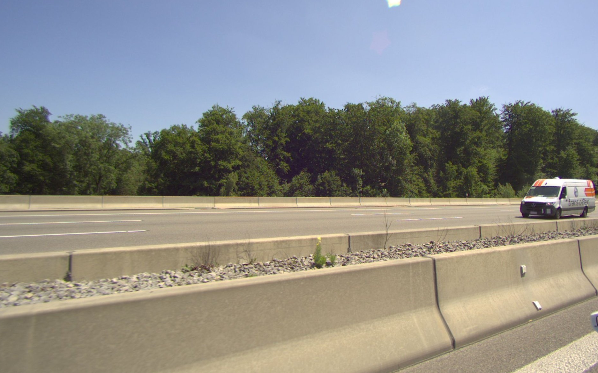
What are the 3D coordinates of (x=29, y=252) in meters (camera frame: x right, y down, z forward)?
(-5.71, 1.34, 6.68)

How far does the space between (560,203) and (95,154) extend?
250ft

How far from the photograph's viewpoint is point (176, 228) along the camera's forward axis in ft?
36.0

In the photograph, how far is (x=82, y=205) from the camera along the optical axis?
756 inches

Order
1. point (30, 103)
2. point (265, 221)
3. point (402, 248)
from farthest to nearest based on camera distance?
point (30, 103) → point (265, 221) → point (402, 248)

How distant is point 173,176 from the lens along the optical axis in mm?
62551

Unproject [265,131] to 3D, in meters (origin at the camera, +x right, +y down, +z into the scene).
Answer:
(-7.48, -11.95, 70.63)

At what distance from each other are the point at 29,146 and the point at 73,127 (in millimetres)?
8705

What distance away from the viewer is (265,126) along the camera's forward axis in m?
71.0

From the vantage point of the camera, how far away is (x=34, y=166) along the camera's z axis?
61854 millimetres

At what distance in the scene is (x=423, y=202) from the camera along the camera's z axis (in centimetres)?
3428

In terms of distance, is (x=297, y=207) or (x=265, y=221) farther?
(x=297, y=207)

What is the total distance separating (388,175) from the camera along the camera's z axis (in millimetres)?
68130

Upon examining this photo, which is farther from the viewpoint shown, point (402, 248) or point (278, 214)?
point (278, 214)

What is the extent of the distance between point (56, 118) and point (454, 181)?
297 ft

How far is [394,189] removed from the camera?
227 feet

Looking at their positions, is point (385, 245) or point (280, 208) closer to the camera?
point (385, 245)

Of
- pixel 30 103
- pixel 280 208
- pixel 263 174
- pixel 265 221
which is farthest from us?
pixel 30 103

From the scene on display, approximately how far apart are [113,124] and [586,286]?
85.9m

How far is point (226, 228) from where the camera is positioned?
36.4ft

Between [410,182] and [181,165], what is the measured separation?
4911 centimetres

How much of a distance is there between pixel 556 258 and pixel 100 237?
10265 millimetres

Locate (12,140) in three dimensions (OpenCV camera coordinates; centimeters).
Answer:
(-6007, -916, 6637)
